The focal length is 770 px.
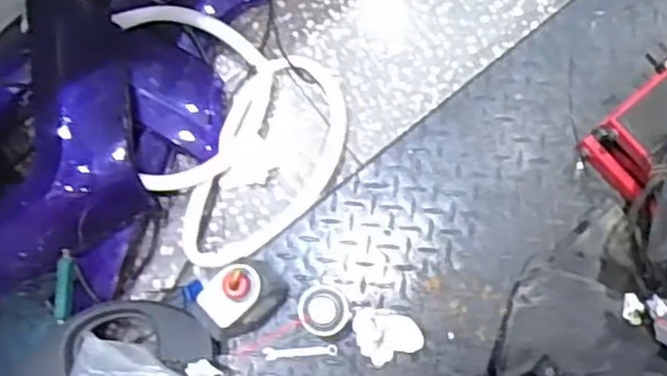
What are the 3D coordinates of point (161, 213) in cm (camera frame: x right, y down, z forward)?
(-34.3, 5.1, 152.6)

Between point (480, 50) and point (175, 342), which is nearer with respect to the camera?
point (175, 342)

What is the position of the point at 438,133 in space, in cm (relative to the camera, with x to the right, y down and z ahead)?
(16.2, -8.4, 119.0)

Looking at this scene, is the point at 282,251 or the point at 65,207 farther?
the point at 65,207

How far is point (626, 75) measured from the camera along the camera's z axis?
1.138 m

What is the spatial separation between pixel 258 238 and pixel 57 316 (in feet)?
1.266

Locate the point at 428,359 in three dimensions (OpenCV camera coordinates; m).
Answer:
(0.138, 0.248, 1.115)

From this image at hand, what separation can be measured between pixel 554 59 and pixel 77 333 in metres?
0.880

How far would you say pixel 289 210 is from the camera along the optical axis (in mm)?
1463

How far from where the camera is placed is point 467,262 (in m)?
1.130

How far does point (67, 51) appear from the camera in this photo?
1.559 metres

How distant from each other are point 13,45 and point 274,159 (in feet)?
1.913

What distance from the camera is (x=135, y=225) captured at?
1.526 m

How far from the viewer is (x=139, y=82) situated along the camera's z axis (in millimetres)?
1525

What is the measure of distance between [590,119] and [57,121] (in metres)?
1.055

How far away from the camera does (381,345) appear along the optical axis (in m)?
1.125

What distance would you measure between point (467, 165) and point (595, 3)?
12.13 inches

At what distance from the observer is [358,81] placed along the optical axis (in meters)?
1.445

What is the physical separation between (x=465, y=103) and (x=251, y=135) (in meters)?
0.480

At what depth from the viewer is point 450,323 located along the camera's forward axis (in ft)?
3.669
